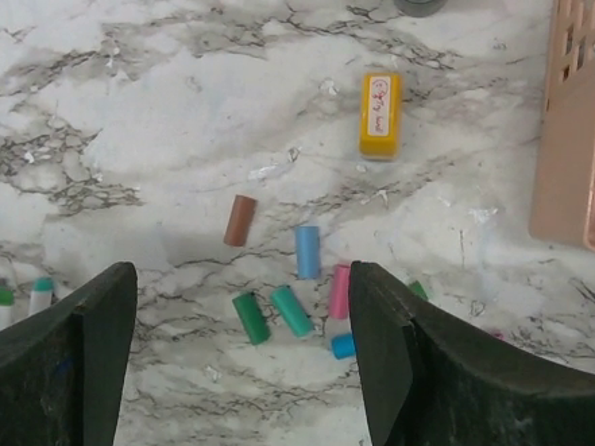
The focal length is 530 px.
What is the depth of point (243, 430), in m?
0.326
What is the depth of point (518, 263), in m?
0.291
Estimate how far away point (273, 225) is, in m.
0.323
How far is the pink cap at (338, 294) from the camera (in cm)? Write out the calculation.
Physical size ≈ 3.1 cm
Edges: (338, 318), (340, 264)
Size in pixels = √((340 - 338)² + (318 - 264)²) = 54 px
Depth = focal length · physical size / size in pixels = 530 · 3.1 / 54 = 30.4 cm
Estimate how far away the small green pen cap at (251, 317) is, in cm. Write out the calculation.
Physical size ≈ 3.0 cm
Edges: (241, 296), (262, 341)
Size in pixels = √((262 - 241)² + (341 - 296)²) = 50 px
Depth = focal length · physical size / size in pixels = 530 · 3.0 / 50 = 31.8 cm
